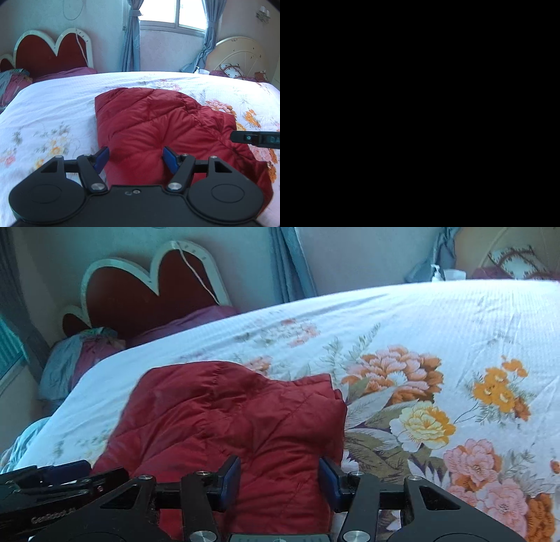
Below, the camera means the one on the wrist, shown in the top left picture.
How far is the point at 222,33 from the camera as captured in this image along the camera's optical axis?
1.091 m

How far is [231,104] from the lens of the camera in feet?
1.193

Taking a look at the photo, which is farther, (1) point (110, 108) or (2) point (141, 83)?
(2) point (141, 83)

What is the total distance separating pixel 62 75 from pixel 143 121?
4.375 ft

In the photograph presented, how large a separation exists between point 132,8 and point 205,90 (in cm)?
96.9

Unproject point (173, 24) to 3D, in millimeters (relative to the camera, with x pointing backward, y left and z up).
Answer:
(-1085, -381, 996)

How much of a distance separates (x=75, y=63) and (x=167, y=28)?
40.35 inches

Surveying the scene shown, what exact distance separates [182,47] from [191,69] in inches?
10.56

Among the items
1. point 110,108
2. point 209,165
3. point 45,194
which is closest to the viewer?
point 45,194

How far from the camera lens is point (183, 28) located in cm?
110.6

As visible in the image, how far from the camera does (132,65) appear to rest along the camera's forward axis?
46.20 inches

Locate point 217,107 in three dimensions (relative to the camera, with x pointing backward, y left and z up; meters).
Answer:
(-0.348, -0.244, 0.035)

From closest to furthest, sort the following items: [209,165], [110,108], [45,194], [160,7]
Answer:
1. [45,194]
2. [209,165]
3. [110,108]
4. [160,7]

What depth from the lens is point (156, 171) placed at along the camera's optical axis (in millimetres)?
122

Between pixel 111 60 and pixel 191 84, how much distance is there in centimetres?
102.7

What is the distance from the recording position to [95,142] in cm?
24.8

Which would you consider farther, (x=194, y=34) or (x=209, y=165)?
(x=194, y=34)

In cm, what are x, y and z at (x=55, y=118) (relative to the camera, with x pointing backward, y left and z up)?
(-29.4, 21.2, 0.1)

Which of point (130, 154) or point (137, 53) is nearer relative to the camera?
point (130, 154)

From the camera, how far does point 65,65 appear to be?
45.42 inches

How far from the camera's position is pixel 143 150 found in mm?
139

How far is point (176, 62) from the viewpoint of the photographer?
1.346 meters

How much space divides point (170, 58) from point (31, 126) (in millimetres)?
1411
